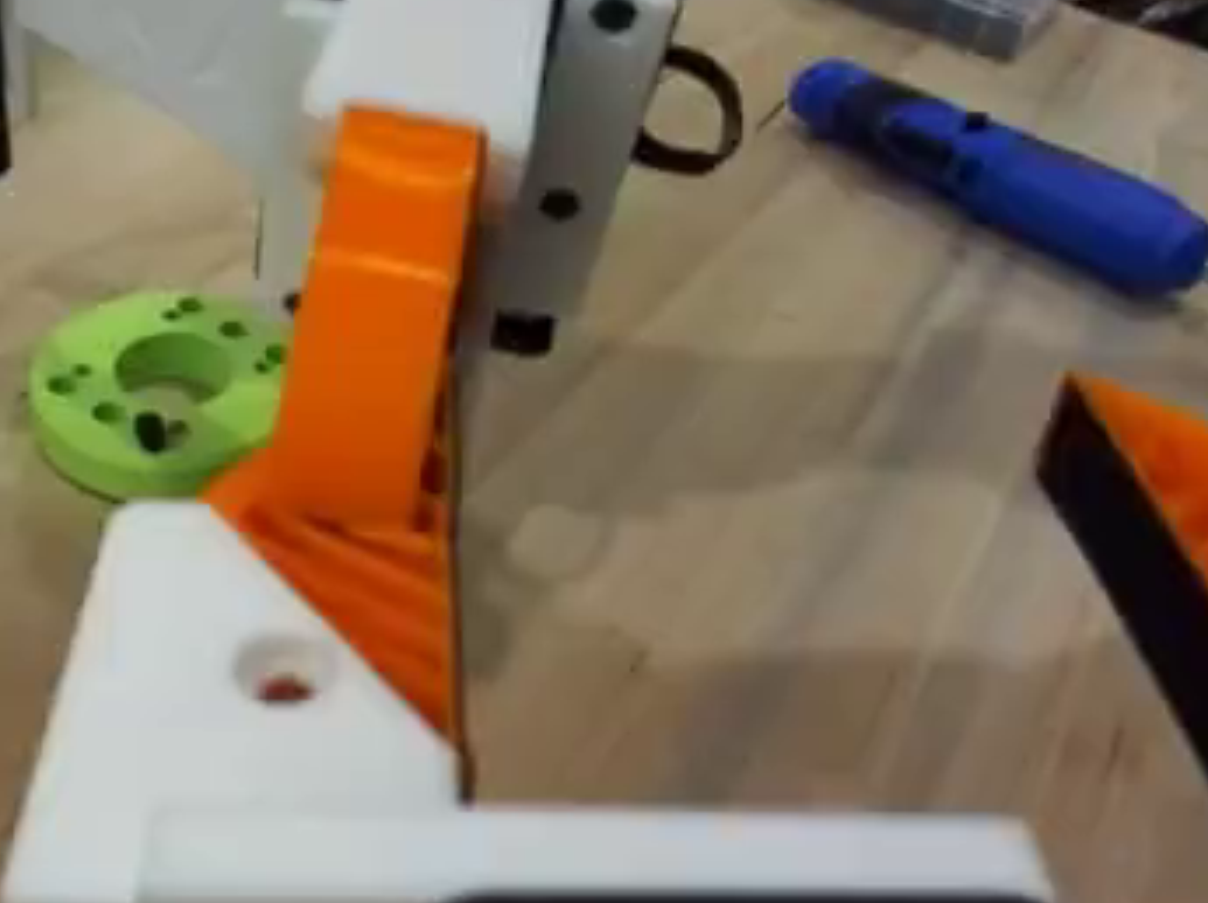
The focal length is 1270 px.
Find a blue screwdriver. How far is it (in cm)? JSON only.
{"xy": [1034, 190], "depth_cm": 57.3}
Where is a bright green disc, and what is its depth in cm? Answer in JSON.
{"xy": [155, 379], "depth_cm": 42.7}
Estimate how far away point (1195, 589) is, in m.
0.13
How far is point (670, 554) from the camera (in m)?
0.40
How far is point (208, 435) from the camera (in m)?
0.39
